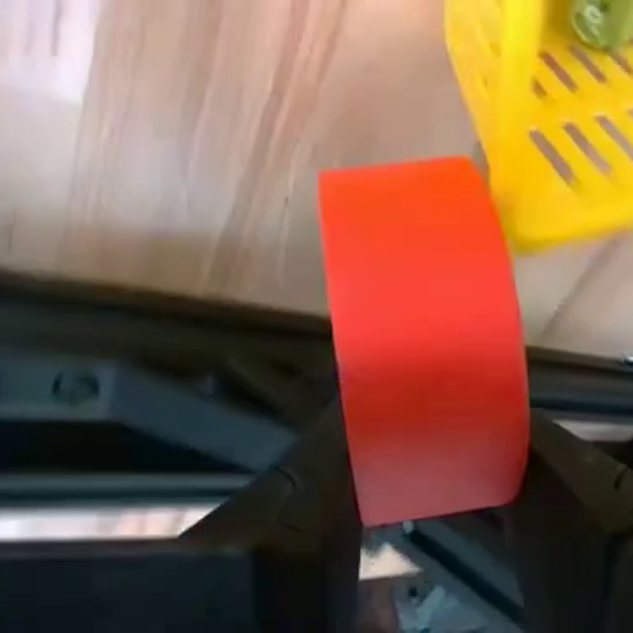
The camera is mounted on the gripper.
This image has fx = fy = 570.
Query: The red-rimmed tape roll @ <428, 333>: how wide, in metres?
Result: about 0.025 m
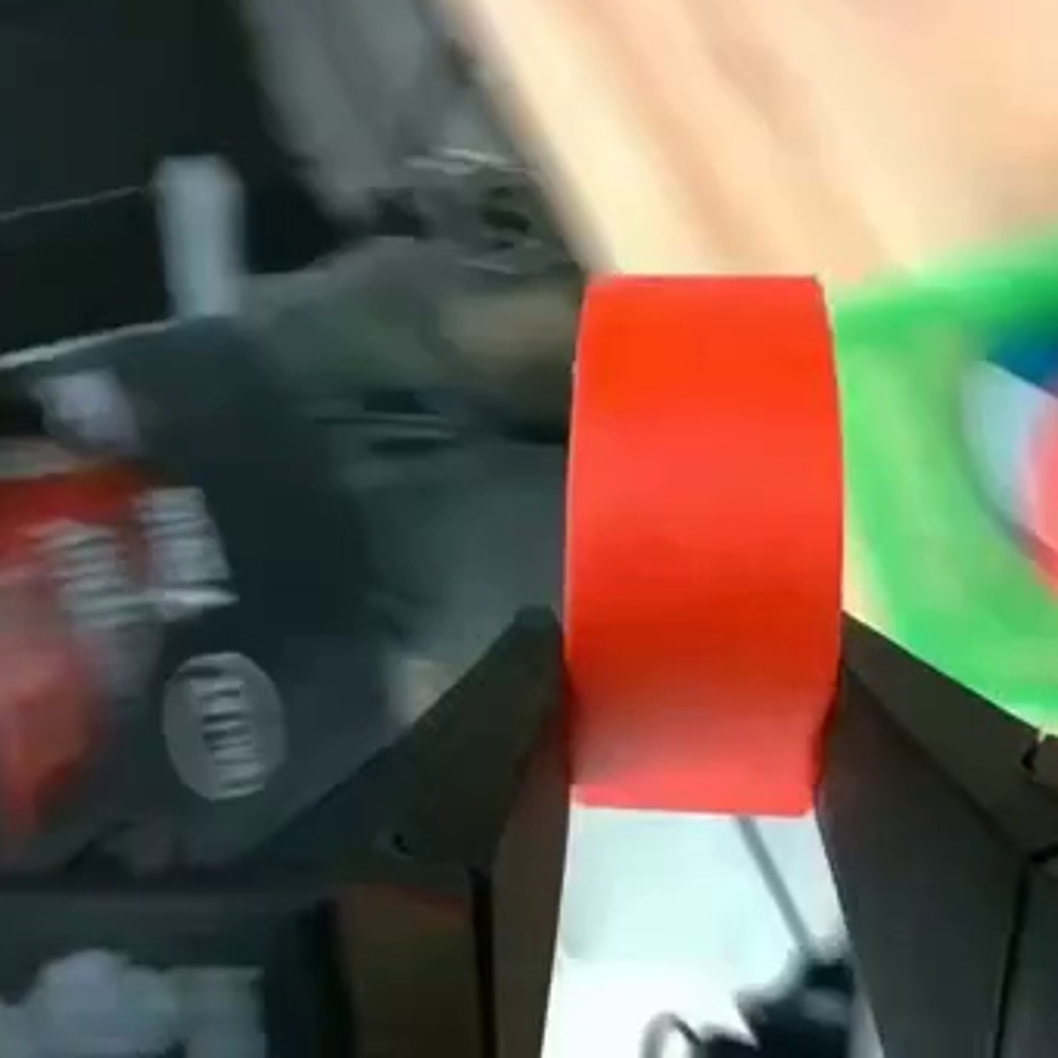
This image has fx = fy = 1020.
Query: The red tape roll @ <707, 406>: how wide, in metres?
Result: about 0.024 m
